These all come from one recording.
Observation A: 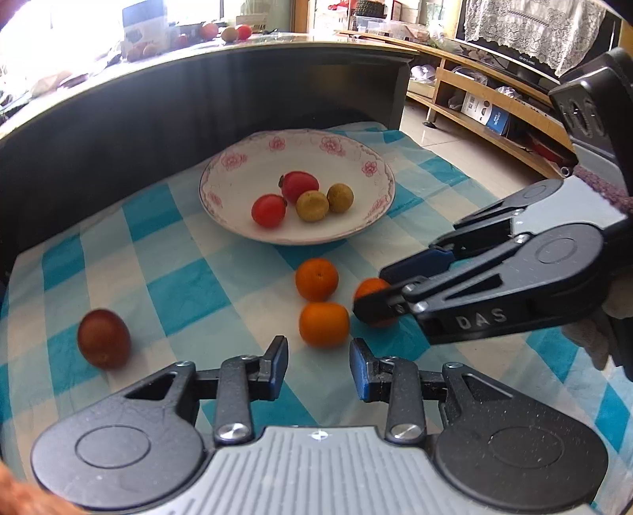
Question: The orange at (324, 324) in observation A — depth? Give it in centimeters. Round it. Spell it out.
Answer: seventeen centimetres

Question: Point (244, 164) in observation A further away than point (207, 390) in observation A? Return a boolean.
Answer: true

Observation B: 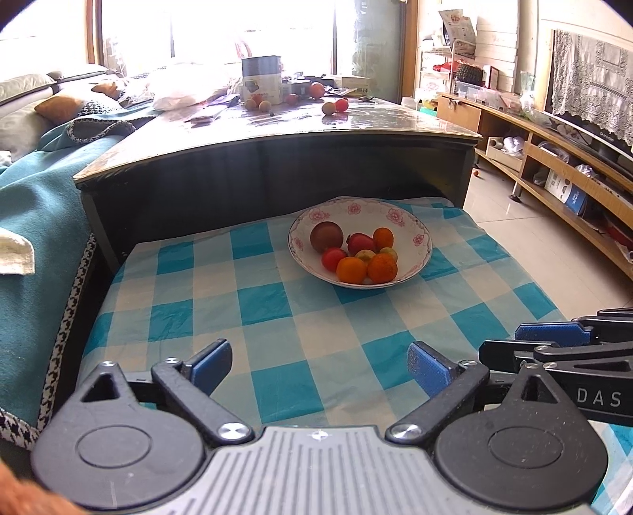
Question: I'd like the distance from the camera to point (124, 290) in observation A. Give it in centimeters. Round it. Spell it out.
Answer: twenty centimetres

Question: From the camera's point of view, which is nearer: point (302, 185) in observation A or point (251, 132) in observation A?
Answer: point (302, 185) in observation A

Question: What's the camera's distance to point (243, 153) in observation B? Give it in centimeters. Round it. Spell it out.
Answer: thirty-four centimetres

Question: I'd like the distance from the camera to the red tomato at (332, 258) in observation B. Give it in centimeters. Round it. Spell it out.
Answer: thirty-three centimetres

